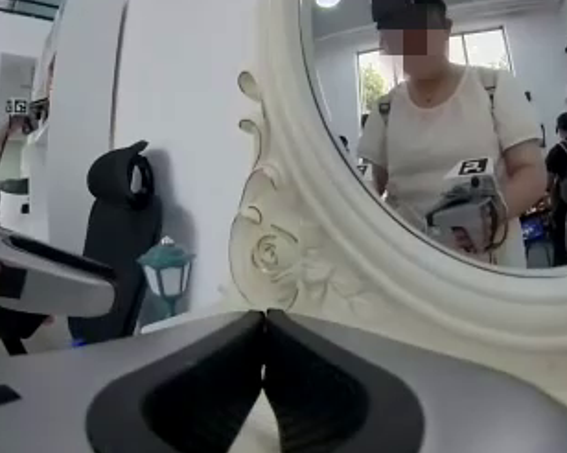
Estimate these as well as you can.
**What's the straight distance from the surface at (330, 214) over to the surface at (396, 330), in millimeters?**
130 mm

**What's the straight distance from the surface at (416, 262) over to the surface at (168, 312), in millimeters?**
351 mm

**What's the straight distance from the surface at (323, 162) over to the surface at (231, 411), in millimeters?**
225 mm

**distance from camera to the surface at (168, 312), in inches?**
16.0 in

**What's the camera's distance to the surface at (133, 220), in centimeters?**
61.3 cm

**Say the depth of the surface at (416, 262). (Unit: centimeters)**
22.6 cm

